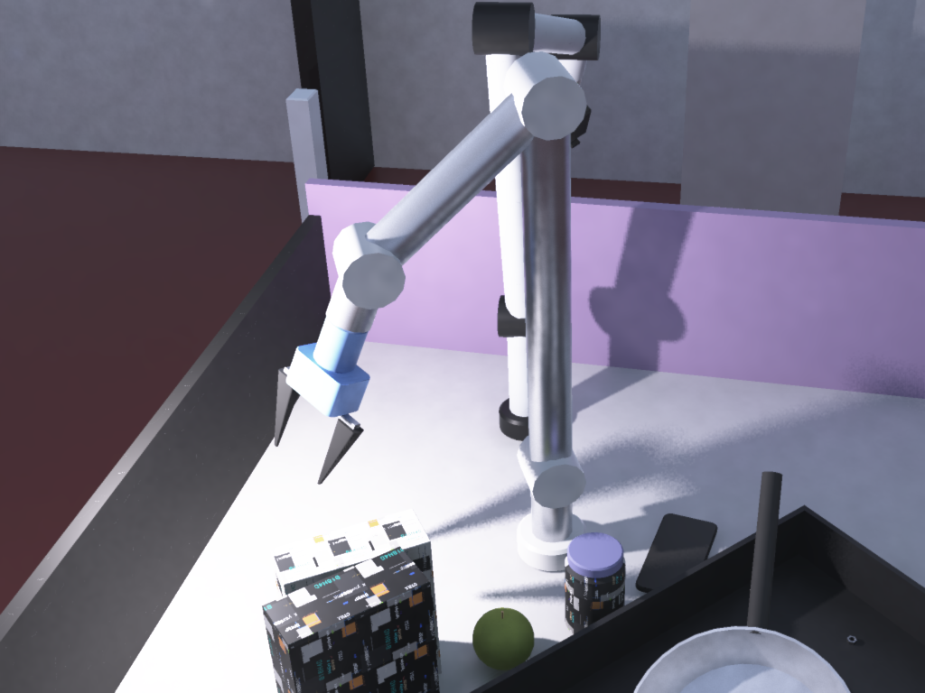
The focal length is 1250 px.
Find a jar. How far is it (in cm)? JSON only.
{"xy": [593, 579], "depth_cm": 142.6}
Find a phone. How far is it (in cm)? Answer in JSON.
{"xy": [676, 549], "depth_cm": 159.6}
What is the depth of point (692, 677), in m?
1.328
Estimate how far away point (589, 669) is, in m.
1.429
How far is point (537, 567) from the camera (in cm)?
158.4
